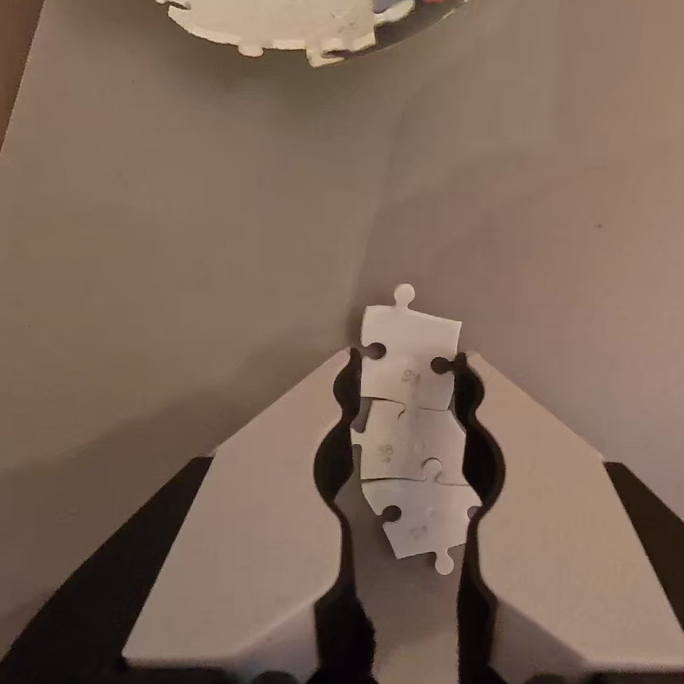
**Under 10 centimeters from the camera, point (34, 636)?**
Yes

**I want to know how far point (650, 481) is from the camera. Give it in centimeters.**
About 14.3 centimeters

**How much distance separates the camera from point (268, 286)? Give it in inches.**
About 6.4 inches

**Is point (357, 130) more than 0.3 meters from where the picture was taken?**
No

